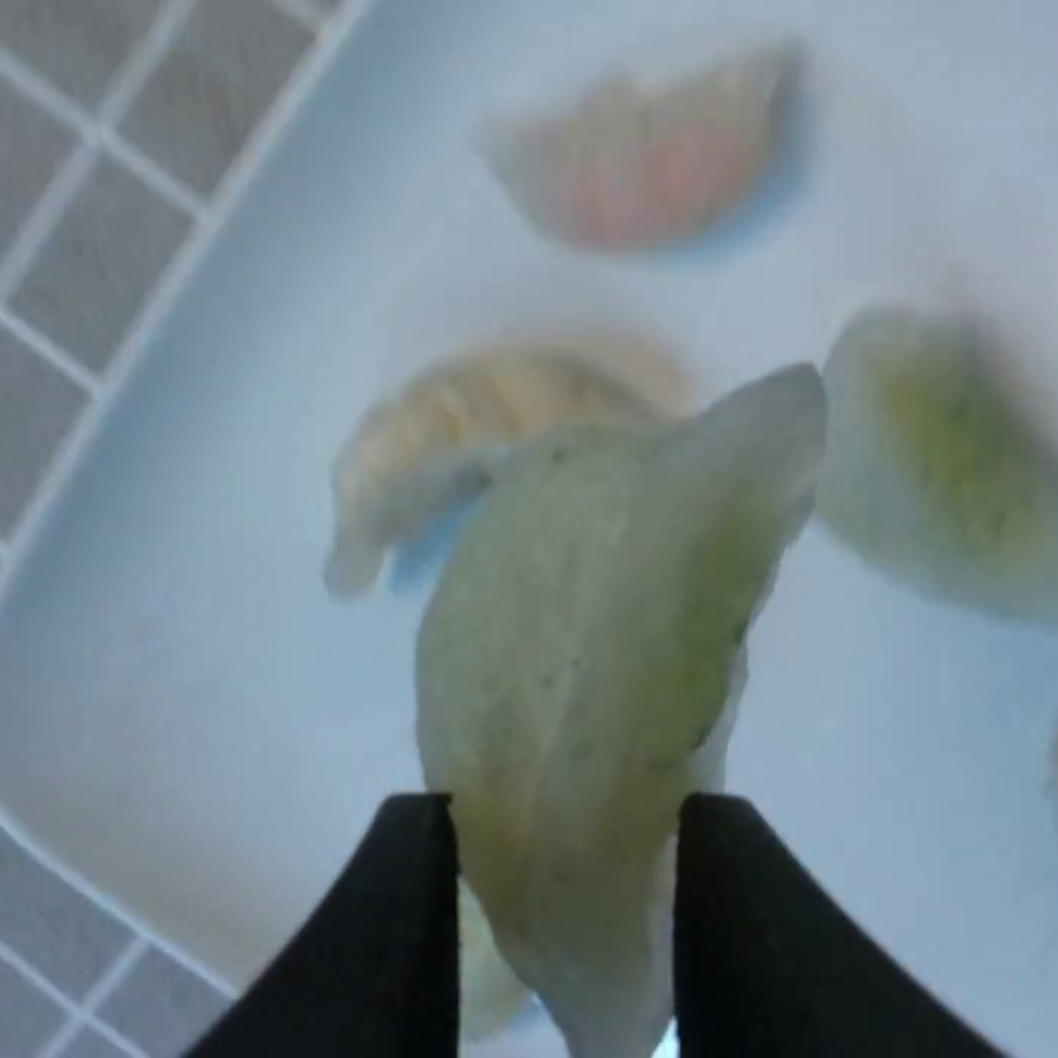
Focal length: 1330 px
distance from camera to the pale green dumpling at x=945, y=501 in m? approx. 0.200 m
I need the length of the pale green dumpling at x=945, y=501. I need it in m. approx. 0.052 m
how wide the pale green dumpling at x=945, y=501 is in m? approx. 0.031 m
